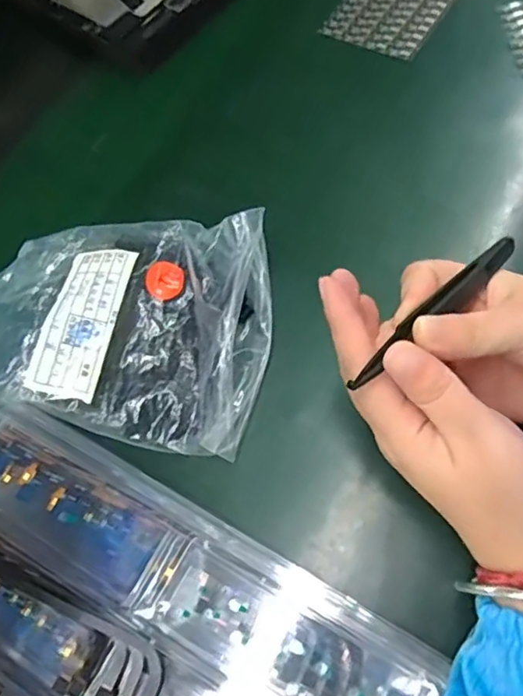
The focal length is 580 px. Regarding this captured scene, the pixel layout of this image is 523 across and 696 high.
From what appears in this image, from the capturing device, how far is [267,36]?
444 millimetres

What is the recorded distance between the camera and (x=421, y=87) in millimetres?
399

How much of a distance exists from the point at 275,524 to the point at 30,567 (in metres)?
0.114

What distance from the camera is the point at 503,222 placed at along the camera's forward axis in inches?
13.87

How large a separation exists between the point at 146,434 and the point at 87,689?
0.119 meters

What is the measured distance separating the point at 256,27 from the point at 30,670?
44.1 cm

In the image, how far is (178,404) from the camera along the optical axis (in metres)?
0.330

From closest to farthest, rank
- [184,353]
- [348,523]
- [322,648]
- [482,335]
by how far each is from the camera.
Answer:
[482,335] < [322,648] < [348,523] < [184,353]

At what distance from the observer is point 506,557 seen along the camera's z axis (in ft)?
0.734

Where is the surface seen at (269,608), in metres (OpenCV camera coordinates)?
(0.004, 0.113, 0.262)

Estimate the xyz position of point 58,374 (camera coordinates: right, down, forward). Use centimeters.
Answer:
(-11.0, 1.4, 32.4)

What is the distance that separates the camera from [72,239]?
1.220 feet

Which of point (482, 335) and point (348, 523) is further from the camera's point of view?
point (348, 523)

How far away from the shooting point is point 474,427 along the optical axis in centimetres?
21.6

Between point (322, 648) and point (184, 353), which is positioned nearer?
point (322, 648)

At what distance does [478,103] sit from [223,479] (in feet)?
0.990

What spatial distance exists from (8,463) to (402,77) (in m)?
0.359

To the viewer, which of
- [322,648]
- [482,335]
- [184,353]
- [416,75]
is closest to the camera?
[482,335]

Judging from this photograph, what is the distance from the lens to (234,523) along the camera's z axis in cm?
30.1

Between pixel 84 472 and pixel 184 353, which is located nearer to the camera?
pixel 84 472

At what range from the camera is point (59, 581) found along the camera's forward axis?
0.899 ft

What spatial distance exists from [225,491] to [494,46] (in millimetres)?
361

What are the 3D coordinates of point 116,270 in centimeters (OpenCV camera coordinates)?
(-8.6, -4.7, 34.8)
